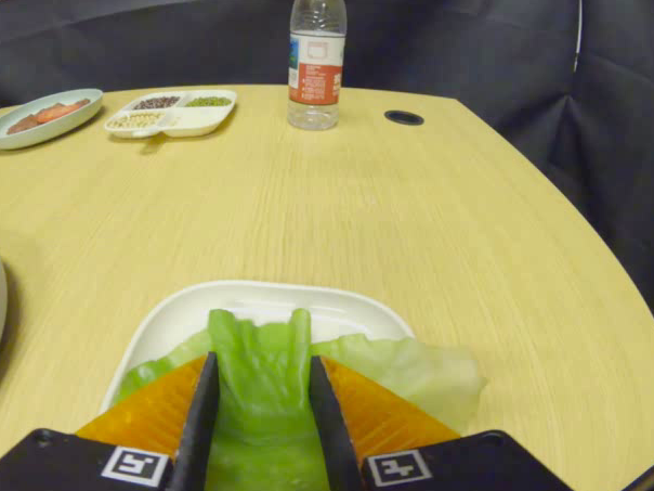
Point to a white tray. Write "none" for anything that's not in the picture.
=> (x=257, y=301)
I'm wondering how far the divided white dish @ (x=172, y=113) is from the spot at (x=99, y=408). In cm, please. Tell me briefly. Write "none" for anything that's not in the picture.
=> I'd say 42.0 centimetres.
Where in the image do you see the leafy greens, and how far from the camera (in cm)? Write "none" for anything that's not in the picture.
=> (x=261, y=430), 12.1 centimetres
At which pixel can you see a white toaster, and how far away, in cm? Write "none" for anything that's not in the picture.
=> none
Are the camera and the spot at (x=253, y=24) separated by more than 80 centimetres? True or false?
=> false
